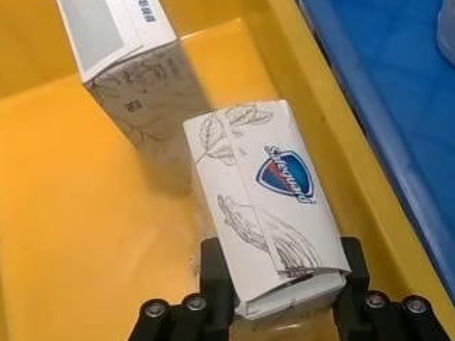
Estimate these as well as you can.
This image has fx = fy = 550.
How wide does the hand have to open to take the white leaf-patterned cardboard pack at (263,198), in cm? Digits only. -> 3.3
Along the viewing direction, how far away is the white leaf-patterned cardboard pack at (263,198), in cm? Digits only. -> 15.4
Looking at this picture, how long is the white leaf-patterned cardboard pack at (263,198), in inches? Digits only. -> 2.4
